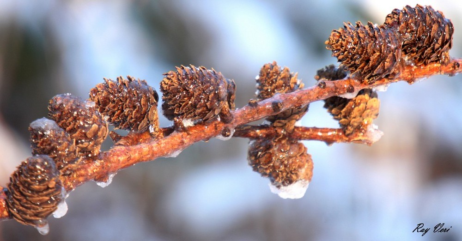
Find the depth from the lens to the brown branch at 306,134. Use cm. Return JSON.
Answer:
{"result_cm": 18.2}
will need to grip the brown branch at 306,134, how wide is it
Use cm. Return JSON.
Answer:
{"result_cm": 0.4}
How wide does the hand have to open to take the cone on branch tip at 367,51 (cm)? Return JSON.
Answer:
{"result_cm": 1.4}
